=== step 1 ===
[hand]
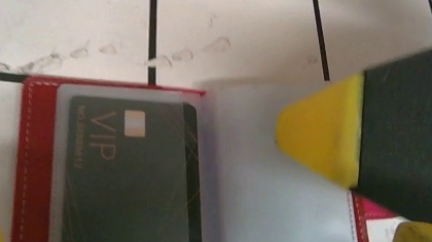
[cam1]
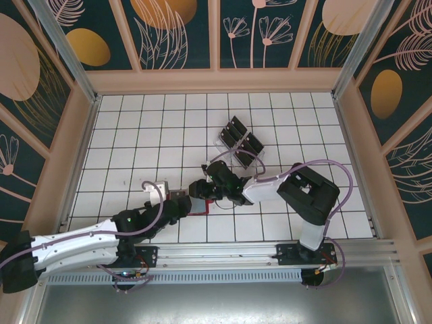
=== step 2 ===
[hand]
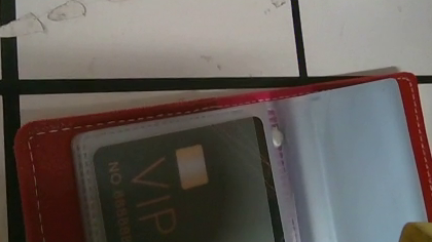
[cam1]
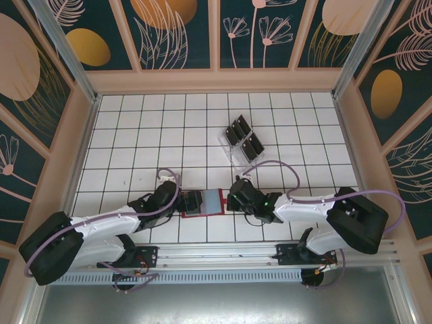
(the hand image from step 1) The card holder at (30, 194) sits 0.085 m from the gripper's fingertips.
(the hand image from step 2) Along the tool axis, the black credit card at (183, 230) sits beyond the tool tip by 0.012 m.
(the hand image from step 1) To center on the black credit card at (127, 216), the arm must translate left.
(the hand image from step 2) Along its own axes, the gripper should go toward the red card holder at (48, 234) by 0.035 m to the left and 0.000 m up.
